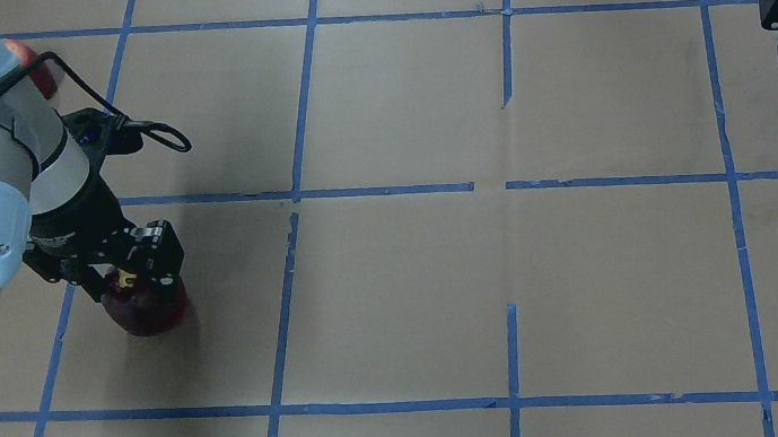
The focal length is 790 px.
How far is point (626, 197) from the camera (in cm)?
87.1
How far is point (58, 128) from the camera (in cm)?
61.6
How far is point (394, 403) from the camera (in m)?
0.794
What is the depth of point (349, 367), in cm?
80.5
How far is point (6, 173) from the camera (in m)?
0.515
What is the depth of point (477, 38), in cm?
96.9
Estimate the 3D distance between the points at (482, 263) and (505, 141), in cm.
15.0
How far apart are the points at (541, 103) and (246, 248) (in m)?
0.373
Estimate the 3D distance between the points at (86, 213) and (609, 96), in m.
0.562
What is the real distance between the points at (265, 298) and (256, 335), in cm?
4.0
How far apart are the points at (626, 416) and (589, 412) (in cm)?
3.5
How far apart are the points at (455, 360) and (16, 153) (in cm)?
43.9
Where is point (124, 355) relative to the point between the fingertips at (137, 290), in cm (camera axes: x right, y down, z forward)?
-2.8, 7.2, 3.4
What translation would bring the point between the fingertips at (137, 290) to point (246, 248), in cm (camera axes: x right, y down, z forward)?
8.6, -3.7, 7.7
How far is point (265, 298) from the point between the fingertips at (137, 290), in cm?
12.6
